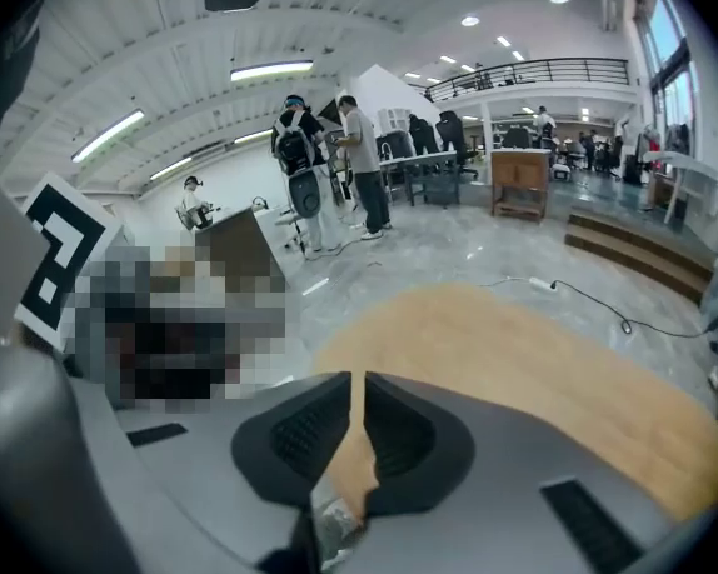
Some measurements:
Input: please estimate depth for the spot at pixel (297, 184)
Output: Its depth is about 1.50 m.
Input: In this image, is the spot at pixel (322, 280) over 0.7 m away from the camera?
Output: Yes
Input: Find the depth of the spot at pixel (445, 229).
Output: Depth: 1.81 m.
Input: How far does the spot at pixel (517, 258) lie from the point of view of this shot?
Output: 1.15 m from the camera.
